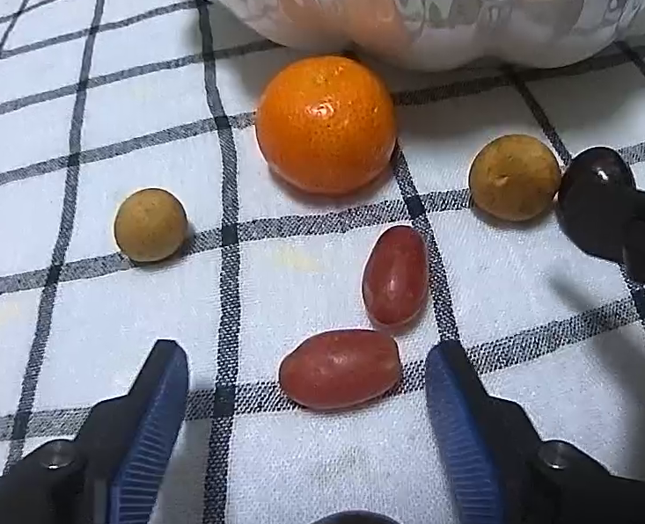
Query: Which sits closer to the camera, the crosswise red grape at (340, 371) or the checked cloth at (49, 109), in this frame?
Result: the crosswise red grape
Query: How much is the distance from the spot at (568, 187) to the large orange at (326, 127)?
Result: 2.9 inches
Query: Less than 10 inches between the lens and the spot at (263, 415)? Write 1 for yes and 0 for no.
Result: 1
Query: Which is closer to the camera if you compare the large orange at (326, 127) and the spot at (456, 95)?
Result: the large orange at (326, 127)
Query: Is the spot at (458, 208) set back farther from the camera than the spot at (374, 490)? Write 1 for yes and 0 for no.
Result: 1
